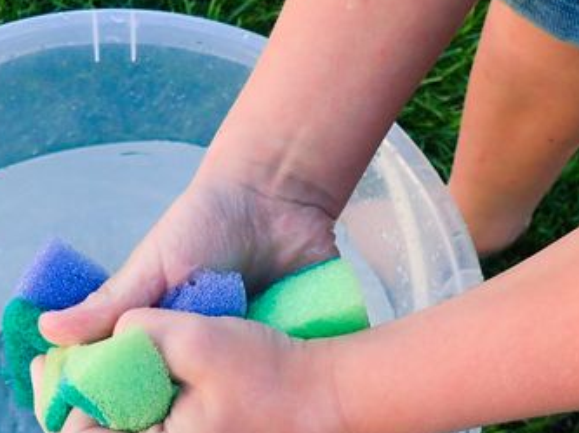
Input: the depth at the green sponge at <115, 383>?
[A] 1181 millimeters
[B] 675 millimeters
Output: [B]
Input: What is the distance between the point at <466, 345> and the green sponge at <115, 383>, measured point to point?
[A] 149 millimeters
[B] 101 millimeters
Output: [A]
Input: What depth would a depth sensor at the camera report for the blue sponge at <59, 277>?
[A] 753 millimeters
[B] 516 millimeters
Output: [A]
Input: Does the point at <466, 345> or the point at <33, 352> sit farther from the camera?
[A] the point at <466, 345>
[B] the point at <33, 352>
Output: [B]
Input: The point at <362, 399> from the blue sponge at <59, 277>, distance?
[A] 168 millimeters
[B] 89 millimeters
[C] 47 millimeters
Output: [A]
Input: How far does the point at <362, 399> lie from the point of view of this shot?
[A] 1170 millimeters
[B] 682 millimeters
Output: [B]
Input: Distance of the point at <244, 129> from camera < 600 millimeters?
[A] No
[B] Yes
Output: [A]
